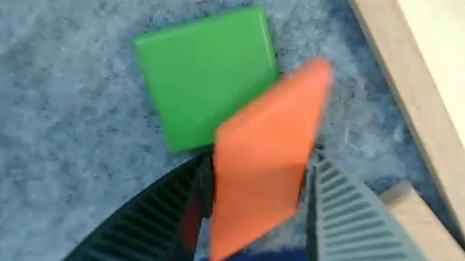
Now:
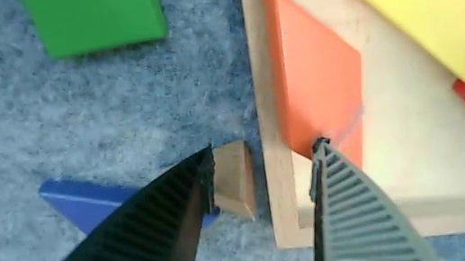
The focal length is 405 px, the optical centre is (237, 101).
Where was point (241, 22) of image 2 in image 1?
[361, 40]
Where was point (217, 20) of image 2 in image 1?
[335, 47]
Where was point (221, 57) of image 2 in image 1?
[351, 84]
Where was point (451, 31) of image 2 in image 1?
out of view
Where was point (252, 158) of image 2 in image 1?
[421, 192]
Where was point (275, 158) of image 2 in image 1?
[454, 181]
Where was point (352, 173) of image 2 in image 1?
on the gripper
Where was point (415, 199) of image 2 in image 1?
out of view
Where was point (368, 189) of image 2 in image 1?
on the gripper
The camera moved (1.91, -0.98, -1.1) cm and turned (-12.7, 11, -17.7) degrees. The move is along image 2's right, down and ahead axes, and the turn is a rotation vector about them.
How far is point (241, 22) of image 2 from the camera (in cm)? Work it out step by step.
In image 1: (361, 40)
Lens distortion: small
Corrected for the turn = (361, 40) rotated by (12.7, -11, 17.7) degrees = (311, -20)
Shift in x = 311 - 241 = 70 px
Pixels from centre = 311 - 237 = 74 px
Depth = (focal length * move right - pixels from centre * move ahead) / shift = (405 * 1.91 - 74 * (-1.1)) / 70 = (773.55 - (-81.4)) / 70 = 854.95 / 70 = 12.2 cm
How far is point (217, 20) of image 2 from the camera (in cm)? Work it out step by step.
In image 1: (335, 47)
Lens distortion: small
Corrected for the turn = (335, 47) rotated by (12.7, -11, 17.7) degrees = (285, -22)
Shift in x = 285 - 217 = 68 px
Pixels from centre = 285 - 237 = 48 px
Depth = (focal length * move right - pixels from centre * move ahead) / shift = (405 * 1.91 - 48 * (-1.1)) / 68 = (773.55 - (-52.8)) / 68 = 826.35 / 68 = 12.2 cm
